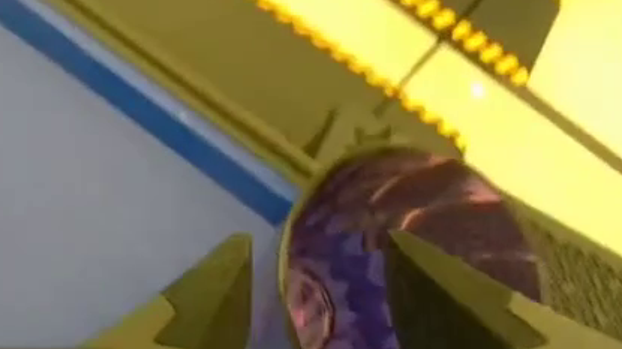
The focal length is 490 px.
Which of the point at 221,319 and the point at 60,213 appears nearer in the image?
the point at 221,319

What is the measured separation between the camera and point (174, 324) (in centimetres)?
6.2

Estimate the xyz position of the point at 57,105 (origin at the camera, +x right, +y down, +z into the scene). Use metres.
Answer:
(-0.158, -0.043, 0.288)

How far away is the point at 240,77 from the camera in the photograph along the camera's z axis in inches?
13.68

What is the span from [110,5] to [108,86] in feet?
0.252

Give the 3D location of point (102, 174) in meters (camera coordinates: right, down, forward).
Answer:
(-0.126, 0.000, 0.283)

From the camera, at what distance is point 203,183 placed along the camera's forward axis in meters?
0.302

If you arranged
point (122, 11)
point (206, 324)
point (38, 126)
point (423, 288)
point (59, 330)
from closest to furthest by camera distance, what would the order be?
point (206, 324), point (423, 288), point (59, 330), point (38, 126), point (122, 11)

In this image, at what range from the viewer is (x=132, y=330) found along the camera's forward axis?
0.198ft

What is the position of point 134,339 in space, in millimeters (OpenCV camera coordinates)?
(-22, 20, 58)

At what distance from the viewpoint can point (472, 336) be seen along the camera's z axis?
2.74 inches

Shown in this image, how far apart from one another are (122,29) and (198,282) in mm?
270

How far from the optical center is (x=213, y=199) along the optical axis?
0.300 meters

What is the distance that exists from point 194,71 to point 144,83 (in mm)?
52

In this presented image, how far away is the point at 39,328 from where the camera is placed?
245mm

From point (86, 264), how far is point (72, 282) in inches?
0.46

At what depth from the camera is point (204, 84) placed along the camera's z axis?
30.6 centimetres

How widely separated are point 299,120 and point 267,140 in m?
0.051

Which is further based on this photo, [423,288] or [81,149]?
[81,149]

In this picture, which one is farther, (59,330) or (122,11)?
(122,11)

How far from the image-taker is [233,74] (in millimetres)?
346

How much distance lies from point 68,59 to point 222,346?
0.913ft

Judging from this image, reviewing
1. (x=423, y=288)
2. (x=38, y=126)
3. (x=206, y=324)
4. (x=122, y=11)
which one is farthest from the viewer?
(x=122, y=11)
